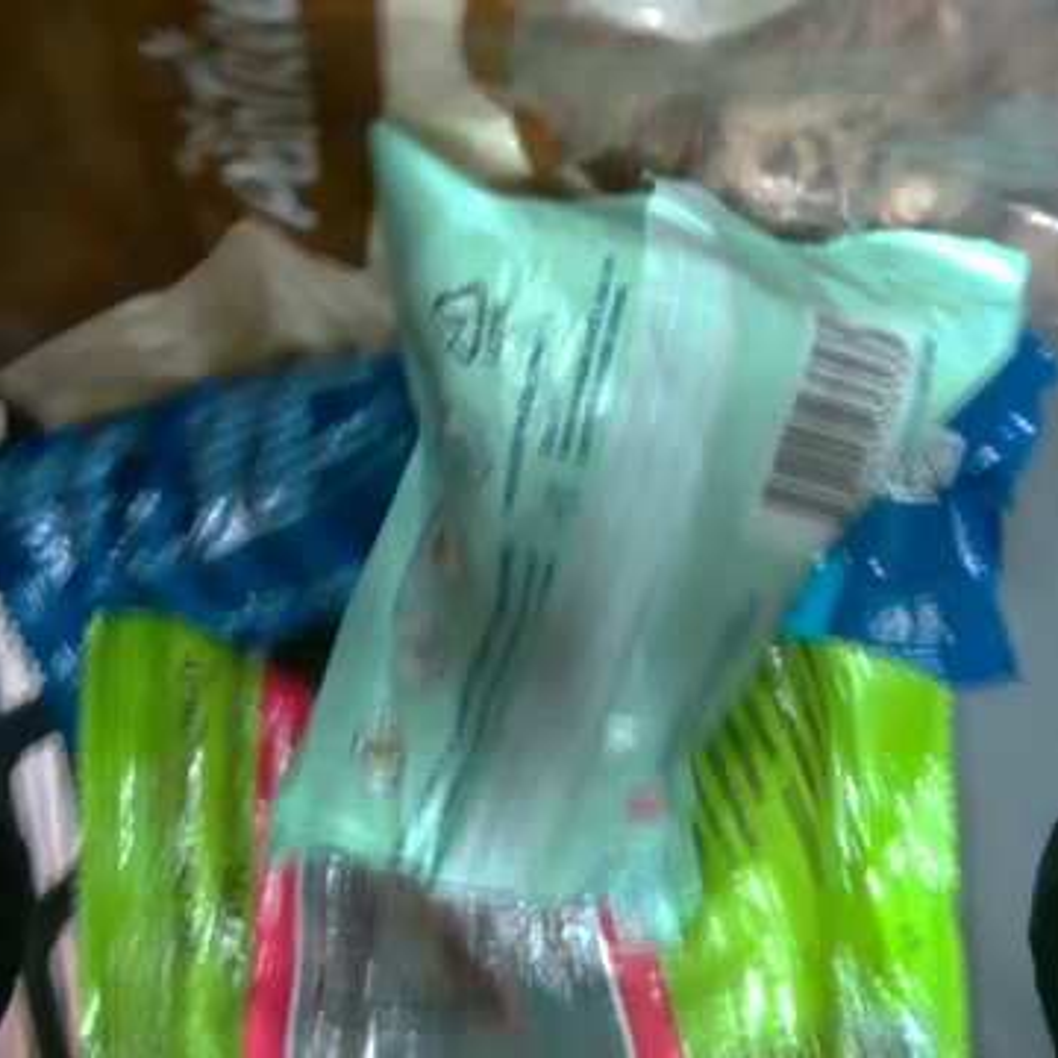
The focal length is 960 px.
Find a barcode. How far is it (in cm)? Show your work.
Position in the image: (844, 415)
Opposite edges: (810, 522), (870, 331)
Span in the image = sqrt((870 - 810)**2 + (522 - 331)**2) = 200 px
True span ~ 2.5 cm
Depth = focal length * true span / span in the image = 960 * 2.5 / 200 = 12.0 cm
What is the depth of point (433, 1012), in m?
0.16
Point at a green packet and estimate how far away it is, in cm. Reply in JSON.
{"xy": [680, 371], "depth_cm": 11.6}
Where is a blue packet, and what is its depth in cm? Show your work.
Position in the image: (192, 509)
Opposite edges: (166, 405), (236, 645)
Span in the image = sqrt((236 - 166)**2 + (645 - 405)**2) = 250 px
True span ~ 4.3 cm
Depth = focal length * true span / span in the image = 960 * 4.3 / 250 = 16.5 cm
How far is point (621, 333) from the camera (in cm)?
11.5
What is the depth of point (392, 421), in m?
0.16
